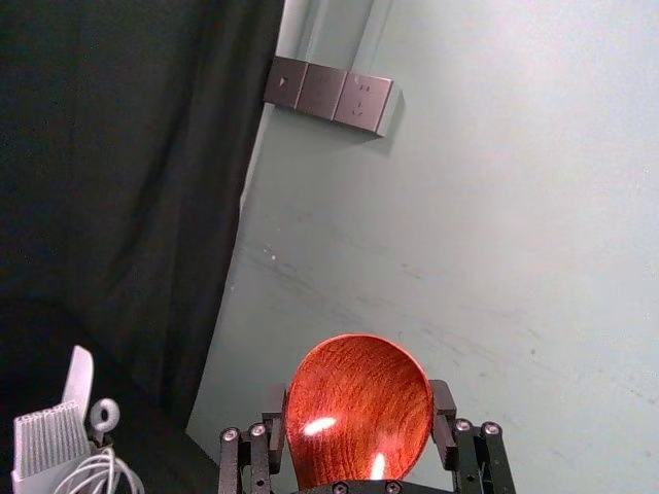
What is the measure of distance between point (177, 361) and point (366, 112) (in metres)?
0.69

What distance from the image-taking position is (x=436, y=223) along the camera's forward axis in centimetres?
65.9

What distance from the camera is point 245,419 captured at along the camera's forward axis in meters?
0.92

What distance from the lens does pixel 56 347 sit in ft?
2.11

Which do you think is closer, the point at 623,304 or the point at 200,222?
the point at 623,304

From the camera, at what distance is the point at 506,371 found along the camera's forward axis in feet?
2.01

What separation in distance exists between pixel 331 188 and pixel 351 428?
0.64 m

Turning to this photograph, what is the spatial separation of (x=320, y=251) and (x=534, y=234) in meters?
0.37

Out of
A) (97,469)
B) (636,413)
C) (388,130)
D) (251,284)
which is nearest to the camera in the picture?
(97,469)

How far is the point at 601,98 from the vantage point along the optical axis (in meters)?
0.52

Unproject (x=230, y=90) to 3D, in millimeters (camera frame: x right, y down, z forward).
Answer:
(-191, -306, 781)

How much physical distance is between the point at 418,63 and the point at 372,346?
0.61 metres

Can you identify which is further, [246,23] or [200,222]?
[200,222]

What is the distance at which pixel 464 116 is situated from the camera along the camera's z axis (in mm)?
619

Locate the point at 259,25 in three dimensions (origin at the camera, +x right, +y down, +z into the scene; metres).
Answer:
(-0.127, -0.411, 0.741)

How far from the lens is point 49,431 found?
0.22m

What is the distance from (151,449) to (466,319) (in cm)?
48.9

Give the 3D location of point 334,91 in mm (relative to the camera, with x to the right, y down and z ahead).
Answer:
(9, -271, 697)

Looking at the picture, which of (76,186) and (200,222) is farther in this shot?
(200,222)

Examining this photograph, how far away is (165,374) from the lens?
95.0 cm

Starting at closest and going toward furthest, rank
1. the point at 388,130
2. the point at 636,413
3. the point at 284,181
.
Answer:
the point at 636,413
the point at 388,130
the point at 284,181

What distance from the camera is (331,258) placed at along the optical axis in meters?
0.77

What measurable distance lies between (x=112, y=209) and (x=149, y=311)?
25.3 cm
